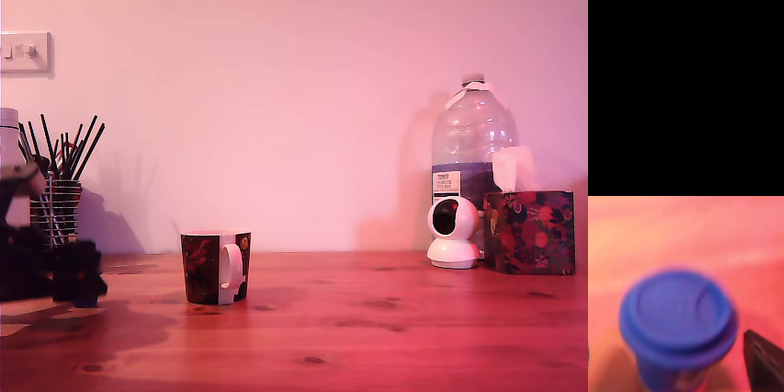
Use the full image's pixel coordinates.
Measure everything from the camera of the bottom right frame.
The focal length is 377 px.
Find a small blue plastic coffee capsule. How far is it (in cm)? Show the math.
Location: (678, 330)
Edge pixels: (633, 352), (734, 307)
Span in the image = √((734 - 633)² + (352 - 307)²) = 111 px
True span ≈ 3.2 cm
Depth = focal length × true span / span in the image = 377 × 3.2 / 111 = 10.9 cm
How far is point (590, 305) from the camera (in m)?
0.162
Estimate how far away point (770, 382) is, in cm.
10.6
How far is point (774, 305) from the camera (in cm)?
16.4
